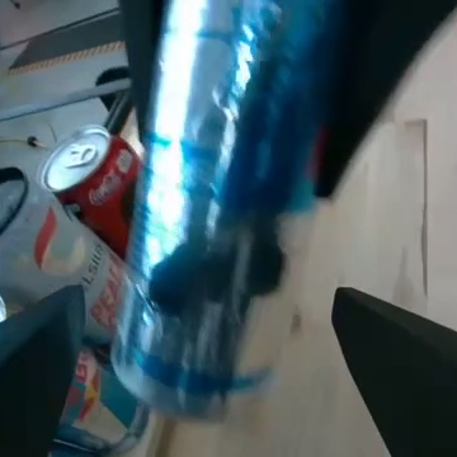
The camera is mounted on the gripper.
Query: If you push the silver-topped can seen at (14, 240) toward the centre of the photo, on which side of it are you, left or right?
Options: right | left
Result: left
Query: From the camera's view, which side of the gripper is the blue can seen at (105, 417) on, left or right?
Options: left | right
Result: left
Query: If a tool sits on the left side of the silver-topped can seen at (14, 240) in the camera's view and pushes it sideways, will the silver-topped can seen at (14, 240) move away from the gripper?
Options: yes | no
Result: no
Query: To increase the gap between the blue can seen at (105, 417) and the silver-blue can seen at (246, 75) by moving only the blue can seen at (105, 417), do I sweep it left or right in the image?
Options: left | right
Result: left
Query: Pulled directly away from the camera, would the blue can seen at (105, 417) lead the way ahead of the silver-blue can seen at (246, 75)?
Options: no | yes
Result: yes
